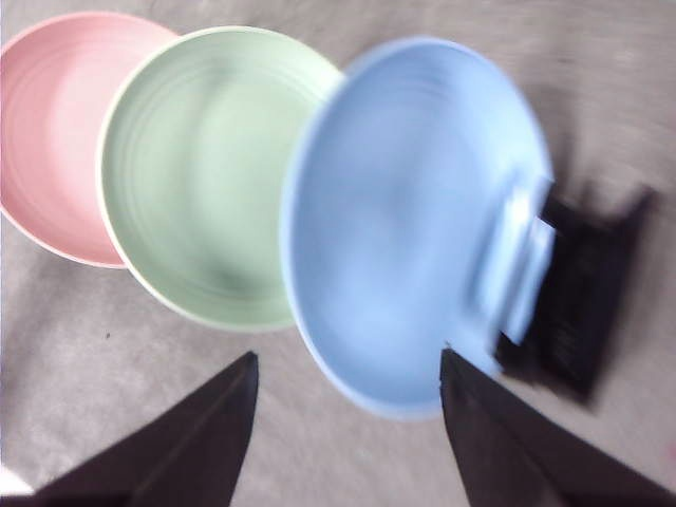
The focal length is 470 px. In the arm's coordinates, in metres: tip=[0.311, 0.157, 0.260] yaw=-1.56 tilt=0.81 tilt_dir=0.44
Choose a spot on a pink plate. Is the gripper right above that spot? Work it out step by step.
Pink plate: at (64, 68)
Spot straight below the gripper: (481, 404)
Gap right in the picture ≈ -0.271 m
Gap up in the picture ≈ 0.245 m
Picture right, in the arm's axes = (cos(yaw), sin(yaw)) = (cos(-1.56), sin(-1.56)) = (0.011, -1.000)
Picture up, in the arm's axes = (-sin(yaw), cos(yaw)) = (1.000, 0.011)
Move = gap right × picture right + gap up × picture up = -0.271 × (0.011, -1.000) + 0.245 × (1.000, 0.011) = (0.242, 0.274) m
Target = tip + move = (0.311, 0.157) + (0.242, 0.274) = (0.553, 0.431) m
Length of the move = √(0.242² + 0.274²) = 0.366 m
Lined up (within 0.02 m)? 0.366 ≥ 0.02, so no
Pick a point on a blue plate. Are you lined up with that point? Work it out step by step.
Blue plate: at (416, 242)
Spot straight below the gripper: (481, 404)
Gap right in the picture ≈ -0.017 m
Gap up in the picture ≈ 0.089 m
Picture right, in the arm's axes = (cos(yaw), sin(yaw)) = (cos(-1.56), sin(-1.56)) = (0.011, -1.000)
Picture up, in the arm's axes = (-sin(yaw), cos(yaw)) = (1.000, 0.011)
Move = gap right × picture right + gap up × picture up = -0.017 × (0.011, -1.000) + 0.089 × (1.000, 0.011) = (0.089, 0.018) m
Target = tip + move = (0.311, 0.157) + (0.089, 0.018) = (0.400, 0.175) m
Length of the move = √(0.089² + 0.018²) = 0.091 m
Lined up (within 0.02 m)? 0.091 ≥ 0.02, so no
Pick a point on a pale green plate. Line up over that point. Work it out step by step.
Pale green plate: at (201, 132)
Spot straight below the gripper: (481, 404)
Gap right in the picture ≈ -0.149 m
Gap up in the picture ≈ 0.170 m
Picture right, in the arm's axes = (cos(yaw), sin(yaw)) = (cos(-1.56), sin(-1.56)) = (0.011, -1.000)
Picture up, in the arm's axes = (-sin(yaw), cos(yaw)) = (1.000, 0.011)
Move = gap right × picture right + gap up × picture up = -0.149 × (0.011, -1.000) + 0.170 × (1.000, 0.011) = (0.168, 0.151) m
Target = tip + move = (0.311, 0.157) + (0.168, 0.151) = (0.479, 0.308) m
Length of the move = √(0.168² + 0.151²) = 0.226 m
Already lined up (within 0.02 m)? 0.226 ≥ 0.02, so no
